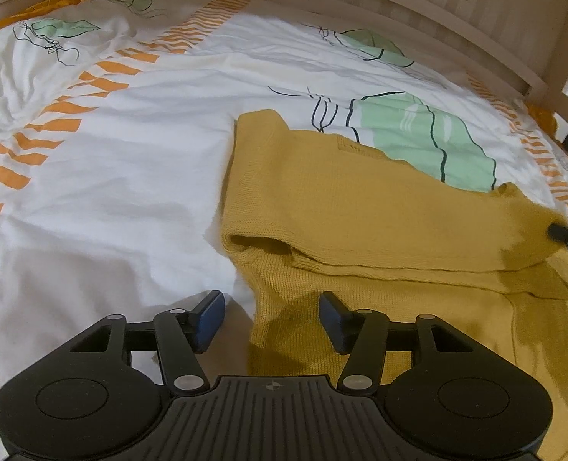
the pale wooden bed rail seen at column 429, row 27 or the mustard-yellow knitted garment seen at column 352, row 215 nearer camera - the mustard-yellow knitted garment
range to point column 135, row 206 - 154 mm
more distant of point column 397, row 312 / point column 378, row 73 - point column 378, row 73
